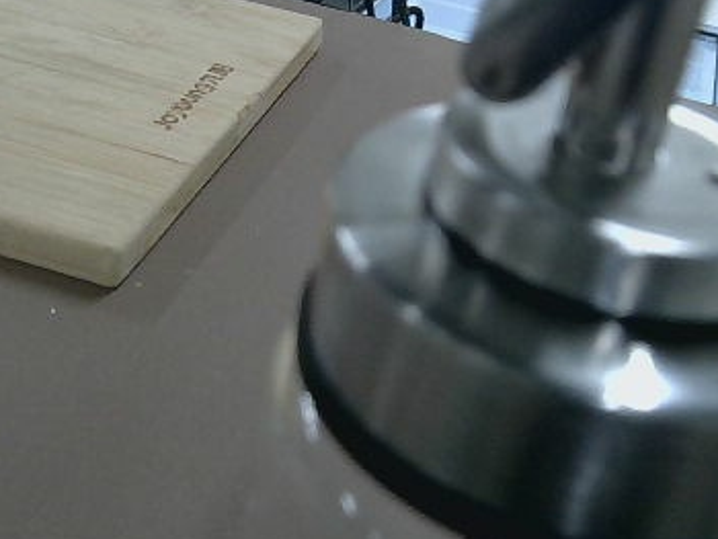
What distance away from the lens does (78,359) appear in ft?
0.968

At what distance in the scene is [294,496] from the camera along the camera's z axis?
264 mm

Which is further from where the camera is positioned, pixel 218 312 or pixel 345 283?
pixel 218 312

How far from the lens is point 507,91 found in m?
0.076

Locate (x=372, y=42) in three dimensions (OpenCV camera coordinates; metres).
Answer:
(0.007, -0.129, 0.533)

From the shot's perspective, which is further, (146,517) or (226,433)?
(226,433)

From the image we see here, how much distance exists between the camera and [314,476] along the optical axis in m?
0.271

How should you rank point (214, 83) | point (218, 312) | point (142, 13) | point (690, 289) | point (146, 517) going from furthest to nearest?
point (142, 13) → point (214, 83) → point (218, 312) → point (146, 517) → point (690, 289)

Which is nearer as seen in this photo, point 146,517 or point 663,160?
point 663,160

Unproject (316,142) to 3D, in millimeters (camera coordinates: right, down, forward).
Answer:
(-19, -58, 431)

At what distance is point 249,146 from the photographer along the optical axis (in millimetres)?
418

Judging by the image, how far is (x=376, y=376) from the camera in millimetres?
80

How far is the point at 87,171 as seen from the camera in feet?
1.157

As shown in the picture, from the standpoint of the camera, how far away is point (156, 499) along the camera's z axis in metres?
0.257

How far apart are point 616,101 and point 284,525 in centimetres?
20.3

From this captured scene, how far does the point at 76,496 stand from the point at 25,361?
5.6 centimetres

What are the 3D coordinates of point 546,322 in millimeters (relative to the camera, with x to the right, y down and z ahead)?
(15, 4, 75)

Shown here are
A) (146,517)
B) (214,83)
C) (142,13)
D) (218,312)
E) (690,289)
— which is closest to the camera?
(690,289)

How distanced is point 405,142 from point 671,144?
24 mm

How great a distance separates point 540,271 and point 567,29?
1.9 cm

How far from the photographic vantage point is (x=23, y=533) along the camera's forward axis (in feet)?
0.793

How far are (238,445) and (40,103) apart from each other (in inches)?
7.49
